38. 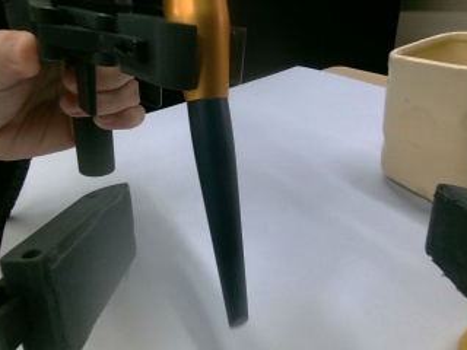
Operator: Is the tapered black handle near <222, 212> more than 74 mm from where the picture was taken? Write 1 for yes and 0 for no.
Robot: 1
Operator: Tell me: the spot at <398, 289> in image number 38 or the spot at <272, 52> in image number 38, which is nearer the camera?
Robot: spot at <398, 289> in image number 38
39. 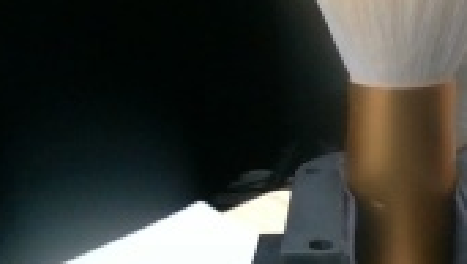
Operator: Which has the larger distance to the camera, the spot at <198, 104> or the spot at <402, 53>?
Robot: spot at <198, 104>
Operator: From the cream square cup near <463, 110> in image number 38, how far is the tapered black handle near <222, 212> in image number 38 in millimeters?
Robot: 166
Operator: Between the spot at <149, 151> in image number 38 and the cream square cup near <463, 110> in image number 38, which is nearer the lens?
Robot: cream square cup near <463, 110> in image number 38
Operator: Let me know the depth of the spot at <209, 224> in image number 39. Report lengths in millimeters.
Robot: 583
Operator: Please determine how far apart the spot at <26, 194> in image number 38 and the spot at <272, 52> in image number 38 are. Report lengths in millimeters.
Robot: 929
